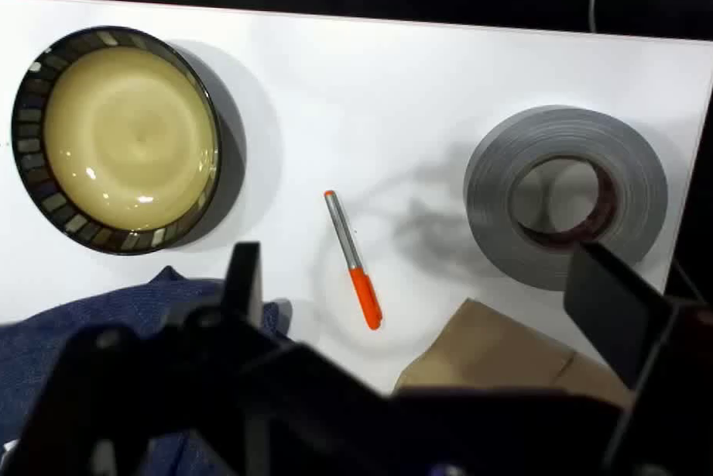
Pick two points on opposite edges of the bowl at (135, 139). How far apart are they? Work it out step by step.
True span ≈ 19.4 cm
Opposite edges: (61, 39), (175, 245)
Span in the image = √((175 - 61)² + (245 - 39)²) = 235 px
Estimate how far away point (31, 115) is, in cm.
50.5
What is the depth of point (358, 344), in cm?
56.3
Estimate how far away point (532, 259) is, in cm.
46.4
